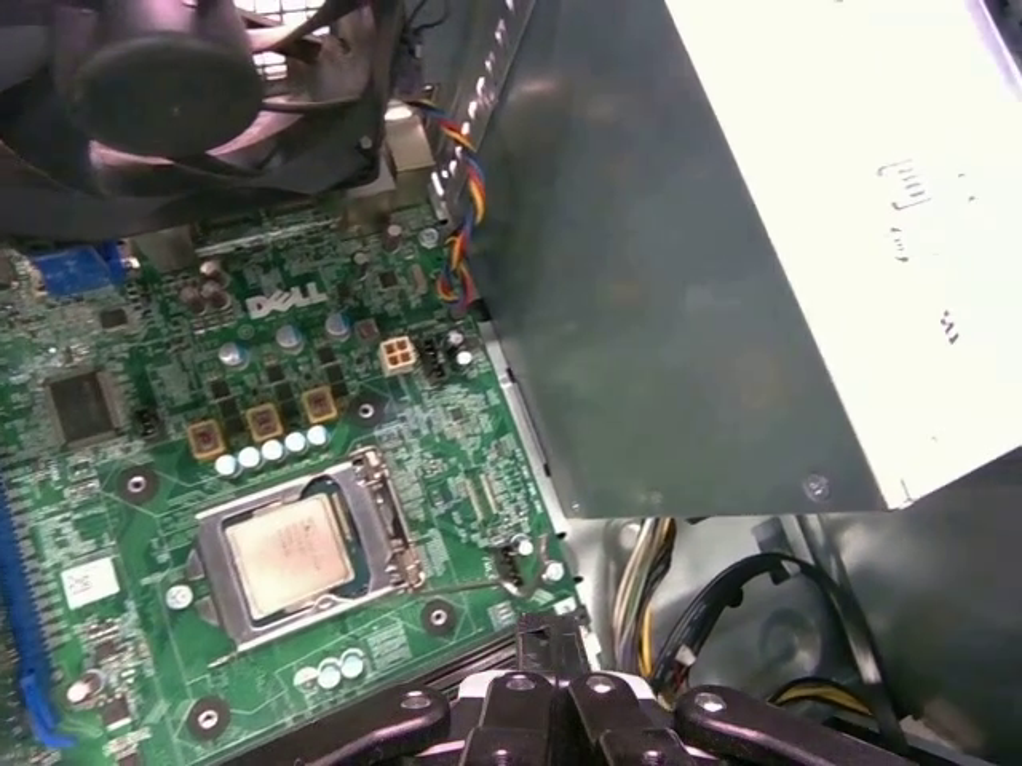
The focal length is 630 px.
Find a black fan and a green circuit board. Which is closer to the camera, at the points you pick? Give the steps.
Black fan: at (144, 120), depth ~ 12.8 cm
Green circuit board: at (115, 374), depth ~ 20.4 cm
Compare the depths: 12.8 < 20.4
Answer: black fan
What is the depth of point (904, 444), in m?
0.104
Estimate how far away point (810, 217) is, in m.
0.109
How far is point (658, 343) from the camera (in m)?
0.149
